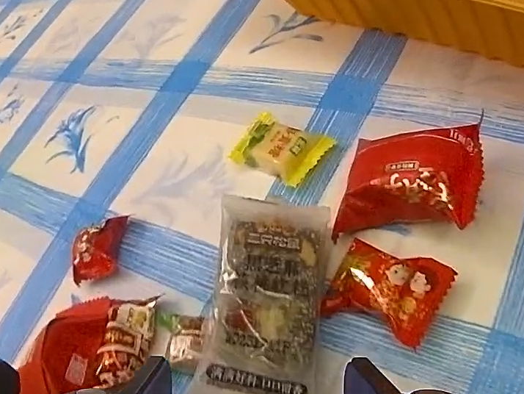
If this photo were printed on thin paper and viewed through the back against a light, would the small red candy near column 98, row 248 appear to the left or right of the dark bar?
Answer:
Right
Looking from the camera, where would a wedge on the dark bar stop it from drifting sideways into the small red candy near column 98, row 248, right or left?
Answer:
Left
